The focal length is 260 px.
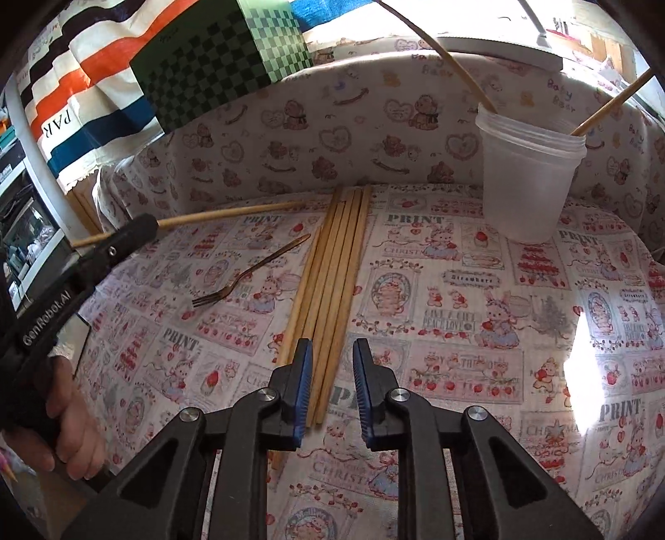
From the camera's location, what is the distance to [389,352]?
0.148 meters

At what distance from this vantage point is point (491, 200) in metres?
0.181

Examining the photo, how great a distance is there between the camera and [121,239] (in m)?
0.110

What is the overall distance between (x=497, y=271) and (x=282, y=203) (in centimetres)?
23.3

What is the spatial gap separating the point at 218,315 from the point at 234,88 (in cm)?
22.4

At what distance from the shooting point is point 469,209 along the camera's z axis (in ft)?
0.710

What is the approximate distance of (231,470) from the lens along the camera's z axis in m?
0.044

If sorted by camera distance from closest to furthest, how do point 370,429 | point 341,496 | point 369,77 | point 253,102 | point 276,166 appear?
1. point 370,429
2. point 341,496
3. point 369,77
4. point 253,102
5. point 276,166

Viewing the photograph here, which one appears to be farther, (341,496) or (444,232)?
(444,232)

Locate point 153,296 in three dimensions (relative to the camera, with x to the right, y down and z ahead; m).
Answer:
(-0.216, 0.020, 0.251)

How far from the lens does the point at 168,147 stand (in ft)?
0.936

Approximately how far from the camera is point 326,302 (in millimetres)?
184

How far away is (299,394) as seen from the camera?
0.080 meters

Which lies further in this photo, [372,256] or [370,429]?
[372,256]

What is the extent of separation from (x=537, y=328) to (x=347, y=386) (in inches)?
5.15

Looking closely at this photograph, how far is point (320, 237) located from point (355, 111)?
133 millimetres

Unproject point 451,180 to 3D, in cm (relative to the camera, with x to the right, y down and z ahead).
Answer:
(13.0, -10.8, 24.1)

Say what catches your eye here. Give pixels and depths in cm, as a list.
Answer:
- white plastic cup [525,183]: 13.6 cm
- fork [278,253]: 23.3 cm
